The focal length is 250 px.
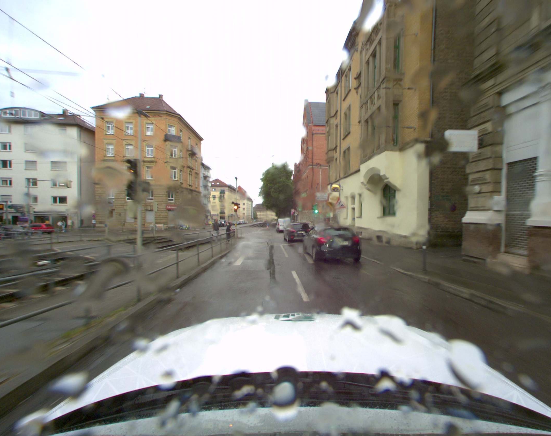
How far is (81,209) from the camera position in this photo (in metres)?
44.2

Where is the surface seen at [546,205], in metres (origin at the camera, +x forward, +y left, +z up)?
(5.39, -6.28, 0.28)

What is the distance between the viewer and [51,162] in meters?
43.1

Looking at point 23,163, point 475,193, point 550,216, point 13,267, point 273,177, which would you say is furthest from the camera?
point 273,177

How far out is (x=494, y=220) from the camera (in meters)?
6.61

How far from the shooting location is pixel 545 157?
213 inches

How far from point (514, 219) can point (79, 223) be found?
53799 mm

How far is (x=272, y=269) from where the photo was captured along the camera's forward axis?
790 cm

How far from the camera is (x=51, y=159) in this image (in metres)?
42.9

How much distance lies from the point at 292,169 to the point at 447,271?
70.6 meters

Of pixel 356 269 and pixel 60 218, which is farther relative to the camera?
pixel 60 218

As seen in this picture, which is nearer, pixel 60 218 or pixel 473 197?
pixel 473 197

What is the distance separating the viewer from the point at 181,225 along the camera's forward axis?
42.8 m

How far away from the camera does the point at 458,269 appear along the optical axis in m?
6.42

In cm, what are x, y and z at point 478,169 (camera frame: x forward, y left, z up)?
(709, -606, 143)

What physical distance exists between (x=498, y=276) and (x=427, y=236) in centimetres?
524

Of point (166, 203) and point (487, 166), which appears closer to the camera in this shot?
point (487, 166)

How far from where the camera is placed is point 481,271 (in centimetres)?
613

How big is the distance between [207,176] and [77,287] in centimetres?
7107

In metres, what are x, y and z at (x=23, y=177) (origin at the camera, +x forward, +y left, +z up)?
(43.05, 40.18, 6.39)

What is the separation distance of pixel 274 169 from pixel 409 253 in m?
68.3

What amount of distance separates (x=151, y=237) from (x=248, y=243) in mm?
10446

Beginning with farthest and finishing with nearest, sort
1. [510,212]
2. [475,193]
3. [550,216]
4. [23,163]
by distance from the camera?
[23,163]
[475,193]
[510,212]
[550,216]
